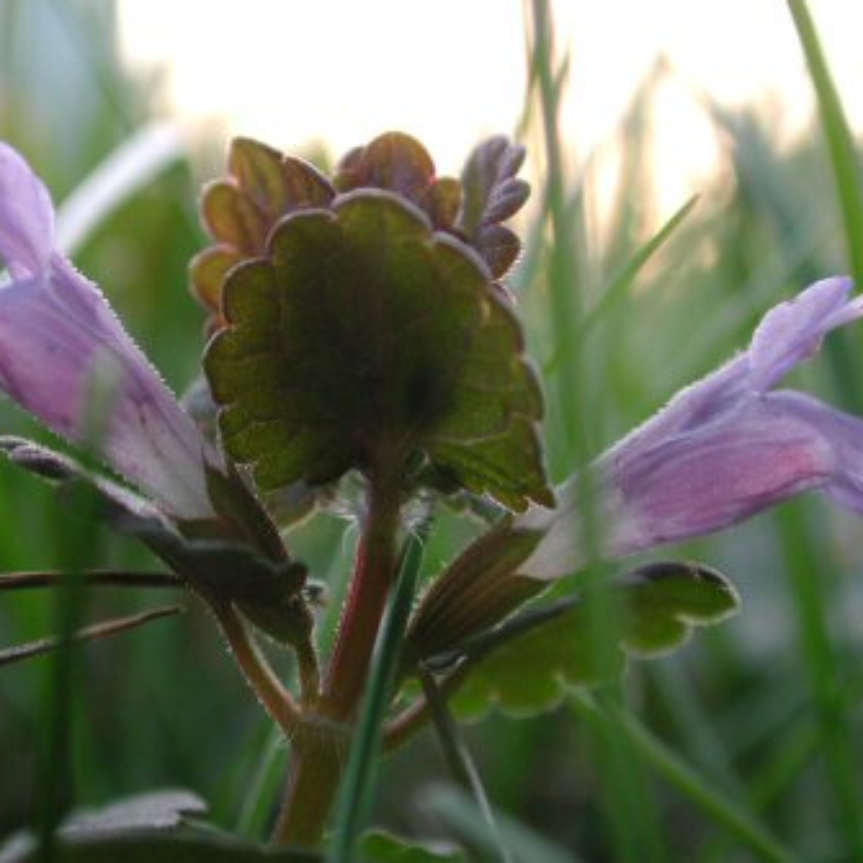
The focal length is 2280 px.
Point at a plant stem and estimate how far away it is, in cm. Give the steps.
Pixel: (343, 671)
Endpoints: (297, 843), (398, 464)
Size in pixels = sqrt((398 - 297)^2 + (843 - 464)^2) = 392 px
Actual size ≈ 1.6 cm
Distance from the camera = focal length * actual size / size in pixels = 2280 * 1.6 / 392 = 9.3 cm
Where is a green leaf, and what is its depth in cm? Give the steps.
Pixel: (374, 356)
Endpoints: (225, 292), (537, 423)
Size in pixels = sqrt((537 - 225)^2 + (423 - 292)^2) = 338 px
Actual size ≈ 1.3 cm
Distance from the camera = focal length * actual size / size in pixels = 2280 * 1.3 / 338 = 8.8 cm
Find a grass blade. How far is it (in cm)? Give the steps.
Pixel: (624, 279)
Endpoints: (544, 372), (696, 197)
Size in pixels = sqrt((696 - 544)^2 + (372 - 197)^2) = 232 px
Actual size ≈ 1.2 cm
Distance from the camera = focal length * actual size / size in pixels = 2280 * 1.2 / 232 = 11.8 cm
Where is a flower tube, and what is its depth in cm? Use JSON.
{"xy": [756, 454], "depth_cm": 9.4}
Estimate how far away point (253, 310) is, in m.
0.089
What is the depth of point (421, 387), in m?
0.090
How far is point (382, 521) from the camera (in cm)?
9.4
